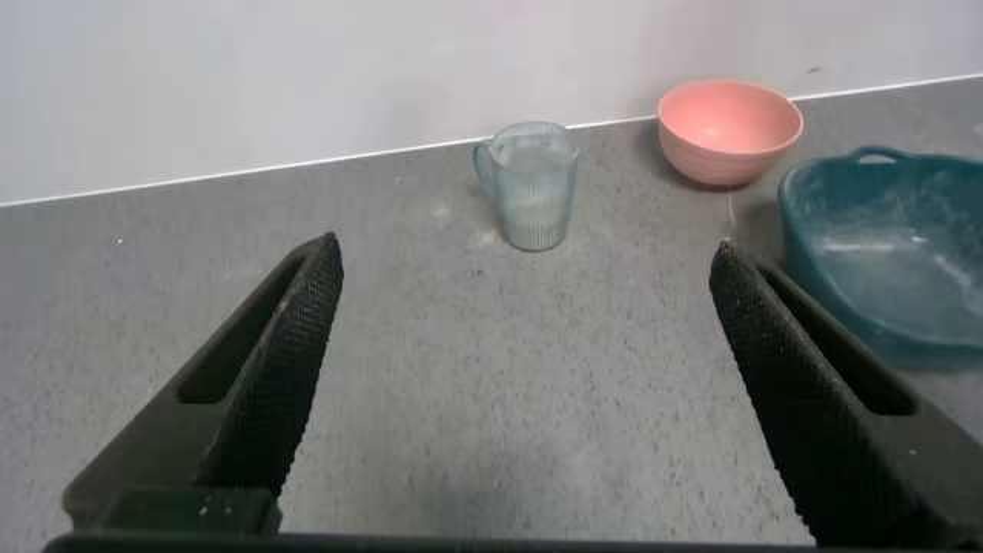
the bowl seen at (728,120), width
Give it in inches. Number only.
5.5
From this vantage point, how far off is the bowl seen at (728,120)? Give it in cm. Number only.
57.7
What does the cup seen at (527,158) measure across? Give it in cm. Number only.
8.4
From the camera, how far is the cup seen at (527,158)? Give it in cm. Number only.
49.7
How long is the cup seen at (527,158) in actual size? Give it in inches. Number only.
4.9
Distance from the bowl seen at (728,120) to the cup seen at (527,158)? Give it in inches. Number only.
10.4
